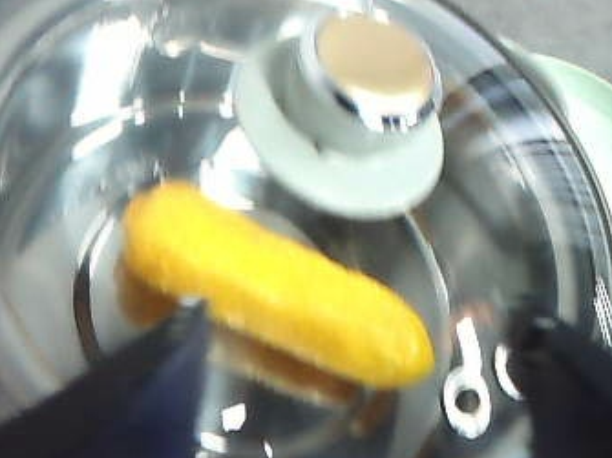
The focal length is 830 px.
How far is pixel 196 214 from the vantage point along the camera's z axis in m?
0.33

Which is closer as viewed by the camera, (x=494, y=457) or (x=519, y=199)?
(x=494, y=457)

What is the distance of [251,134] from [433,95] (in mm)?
56

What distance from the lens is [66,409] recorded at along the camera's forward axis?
9.8 cm

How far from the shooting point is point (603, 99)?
56.6 cm

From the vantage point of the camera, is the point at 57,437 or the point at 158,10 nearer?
the point at 57,437

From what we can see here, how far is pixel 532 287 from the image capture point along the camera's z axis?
326 mm

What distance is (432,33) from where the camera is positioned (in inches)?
13.76

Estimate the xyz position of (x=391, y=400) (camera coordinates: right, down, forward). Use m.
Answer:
(0.033, 0.065, 0.318)

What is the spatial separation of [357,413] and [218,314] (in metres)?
0.07

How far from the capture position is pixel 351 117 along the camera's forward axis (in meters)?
0.23

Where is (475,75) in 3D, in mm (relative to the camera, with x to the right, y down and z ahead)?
(73, -66, 350)

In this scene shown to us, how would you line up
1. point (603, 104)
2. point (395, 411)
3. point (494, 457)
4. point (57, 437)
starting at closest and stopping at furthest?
point (57, 437) < point (494, 457) < point (395, 411) < point (603, 104)

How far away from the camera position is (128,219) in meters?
0.34

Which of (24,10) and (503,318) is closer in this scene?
(24,10)

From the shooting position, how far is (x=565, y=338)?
113 mm

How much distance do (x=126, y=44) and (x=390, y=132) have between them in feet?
0.43

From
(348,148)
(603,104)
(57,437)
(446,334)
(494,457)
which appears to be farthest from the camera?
(603,104)

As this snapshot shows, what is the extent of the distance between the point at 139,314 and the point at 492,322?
0.14 metres

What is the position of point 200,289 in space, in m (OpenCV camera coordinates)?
(-0.040, 0.023, 0.324)

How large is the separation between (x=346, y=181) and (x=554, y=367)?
0.474 ft

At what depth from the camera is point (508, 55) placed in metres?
0.35

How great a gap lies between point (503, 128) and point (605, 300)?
8.5 cm
